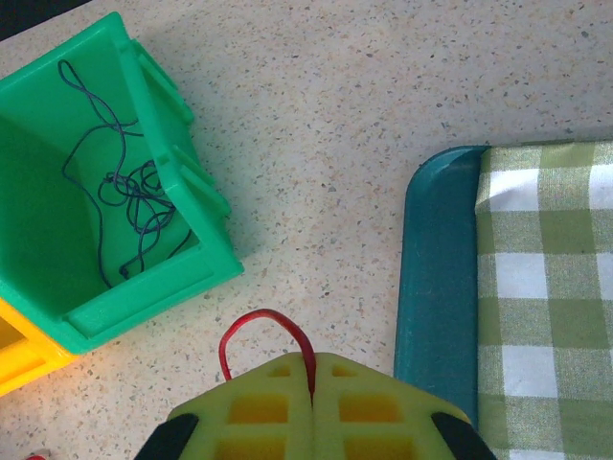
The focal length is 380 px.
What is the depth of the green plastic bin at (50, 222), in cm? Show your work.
Physical size ≈ 18.3 cm
Edges: (25, 67), (152, 315)
Size in the image = √((152 − 25)² + (315 − 67)²) = 279 px
Depth = focal length × physical size ÷ size in the image = 380 × 18.3 ÷ 279 = 24.9 cm
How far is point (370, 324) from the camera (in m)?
0.221
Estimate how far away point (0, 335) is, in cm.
28.0
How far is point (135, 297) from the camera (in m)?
0.220
